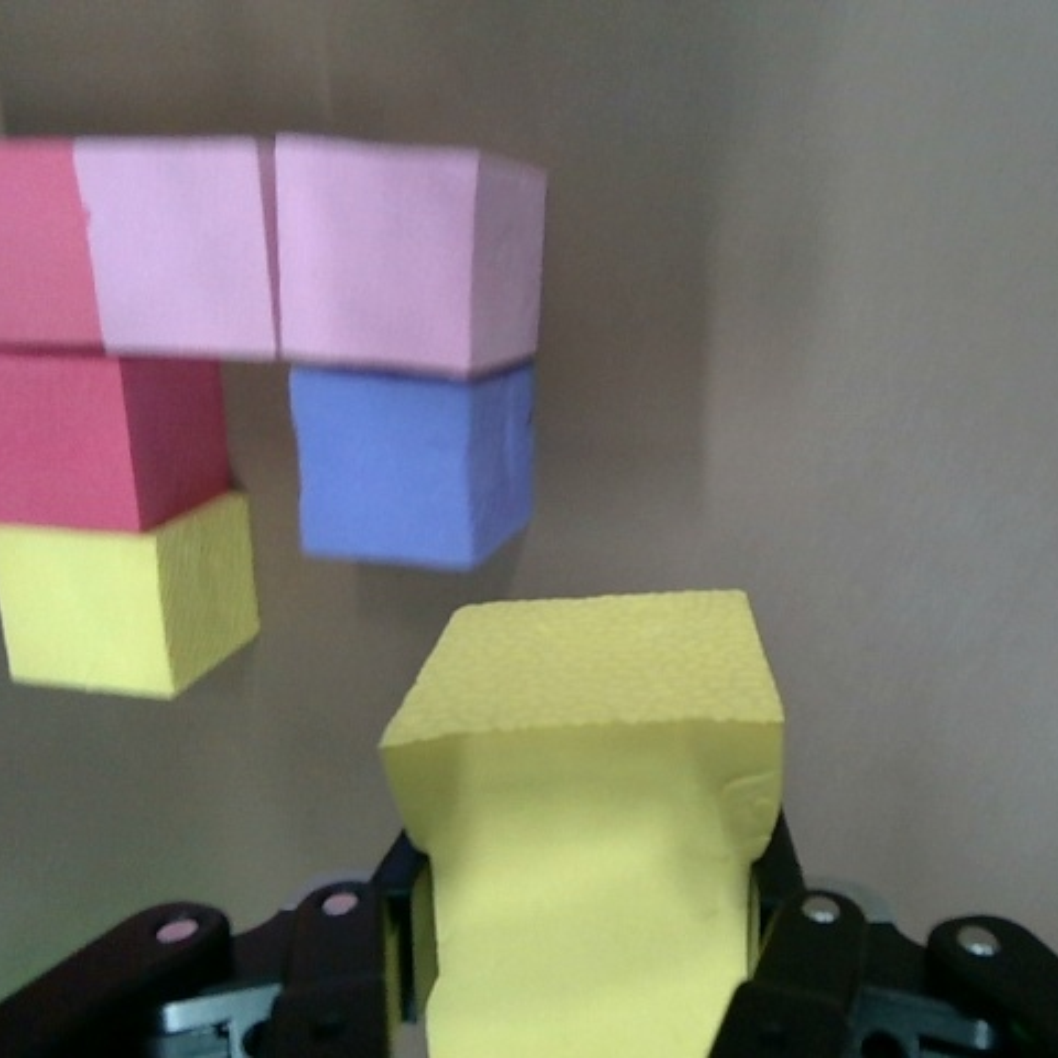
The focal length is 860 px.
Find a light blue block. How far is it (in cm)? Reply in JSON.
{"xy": [417, 463], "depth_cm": 26.2}
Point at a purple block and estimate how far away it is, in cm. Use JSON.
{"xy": [408, 243], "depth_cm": 23.9}
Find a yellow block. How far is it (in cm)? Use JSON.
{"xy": [109, 611], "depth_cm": 29.7}
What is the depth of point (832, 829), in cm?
34.0
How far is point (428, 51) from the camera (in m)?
0.281
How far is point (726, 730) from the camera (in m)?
0.123
